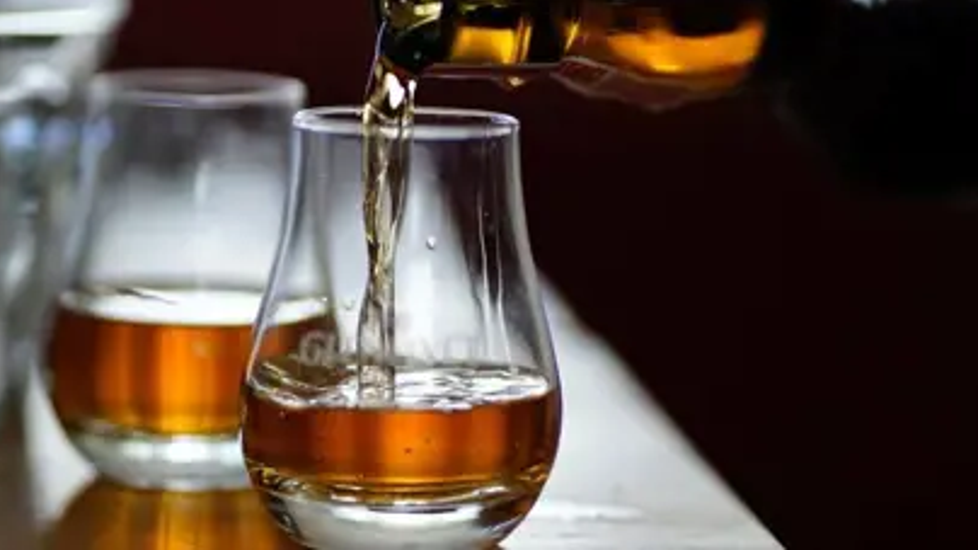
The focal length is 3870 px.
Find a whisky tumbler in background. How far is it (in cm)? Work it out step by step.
Pixel: (168, 270)
Edge pixels: (134, 483), (202, 71)
Size in pixels = sqrt((202 - 134)^2 + (483 - 71)^2) = 418 px
Actual size: about 9.1 cm
Distance from the camera = focal length * actual size / size in pixels = 3870 * 9.1 / 418 = 84.3 cm
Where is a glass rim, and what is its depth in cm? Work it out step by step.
Pixel: (420, 129)
Edge pixels: (294, 119), (516, 124)
Size in pixels = sqrt((516 - 294)^2 + (124 - 119)^2) = 222 px
Actual size: about 4.6 cm
Distance from the camera = focal length * actual size / size in pixels = 3870 * 4.6 / 222 = 80.2 cm
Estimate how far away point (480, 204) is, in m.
0.785
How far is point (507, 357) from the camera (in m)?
0.781
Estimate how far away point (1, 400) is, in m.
0.927
